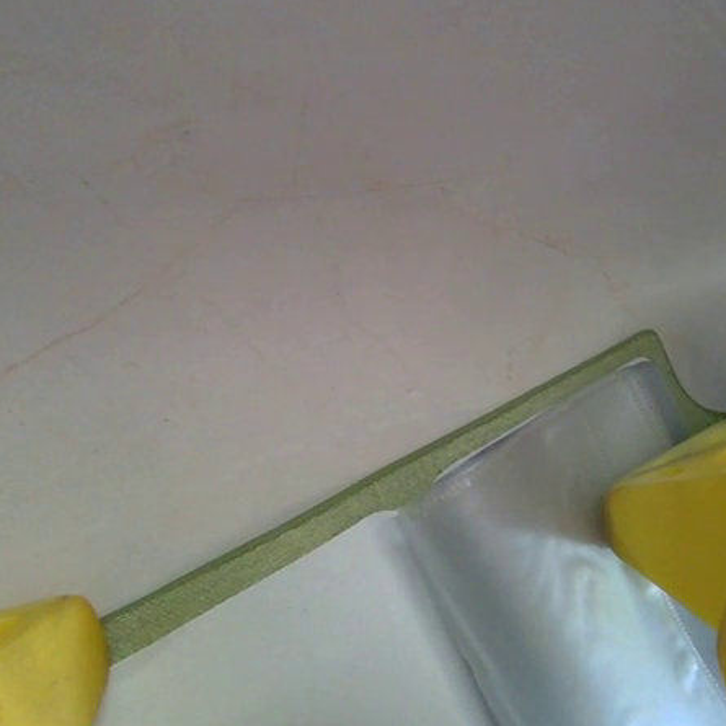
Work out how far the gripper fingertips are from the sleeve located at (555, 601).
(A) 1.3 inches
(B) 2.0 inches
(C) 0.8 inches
(B) 2.0 inches
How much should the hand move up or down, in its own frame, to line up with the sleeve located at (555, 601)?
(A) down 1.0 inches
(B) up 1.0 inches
(A) down 1.0 inches
